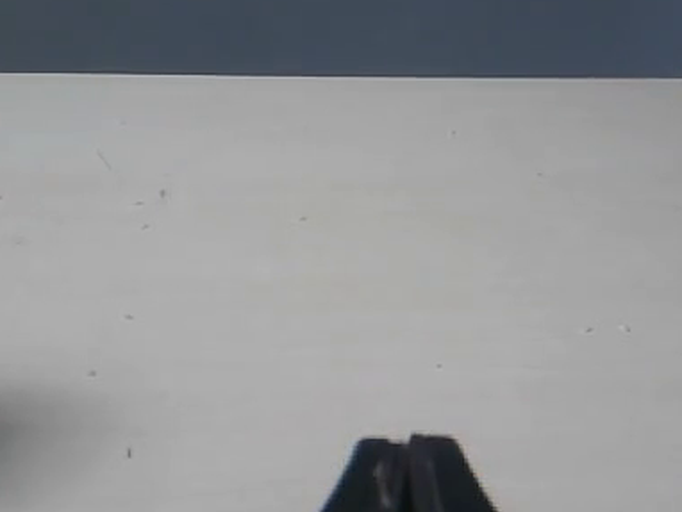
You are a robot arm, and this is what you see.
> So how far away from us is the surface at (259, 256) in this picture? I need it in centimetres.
47.0 cm.
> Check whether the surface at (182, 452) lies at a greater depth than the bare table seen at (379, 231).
No.
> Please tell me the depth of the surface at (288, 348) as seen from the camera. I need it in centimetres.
40.7 cm.
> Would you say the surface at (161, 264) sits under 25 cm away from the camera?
No.
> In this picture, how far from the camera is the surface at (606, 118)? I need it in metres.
0.618 m.
